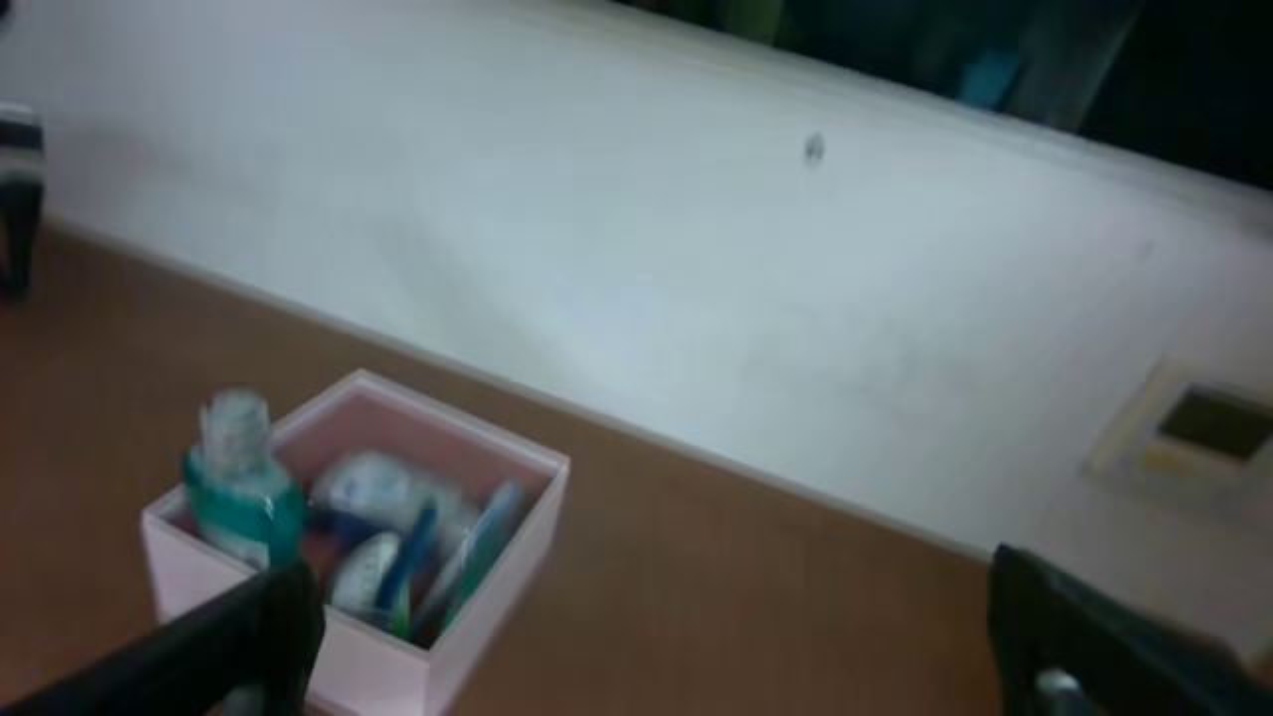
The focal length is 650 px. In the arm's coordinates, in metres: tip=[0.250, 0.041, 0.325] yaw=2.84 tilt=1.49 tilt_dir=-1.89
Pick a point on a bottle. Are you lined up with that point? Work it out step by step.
Bottle: pixel (241, 488)
Going straight down, the gripper lands: below the image
Gap right in the image ≈ -0.168 m
Gap up in the image ≈ 0.199 m
Image right, in the arm's axes = (cos(yaw), sin(yaw)) = (cos(2.84), sin(2.84)) = (-0.955, 0.297)
Image up, in the arm's axes = (-sin(yaw), cos(yaw)) = (-0.297, -0.955)
Move = gap right × image right + gap up × image up = -0.168 × (-0.955, 0.297) + 0.199 × (-0.297, -0.955) = (0.101, -0.240) m
Goal = tip + move = (0.250, 0.041) + (0.101, -0.240) = (0.351, -0.199) m
Length of the move = √(0.101² + (-0.240)²) = 0.260 m
Lined up (within 0.02 m)? 0.260 ≥ 0.02, so no
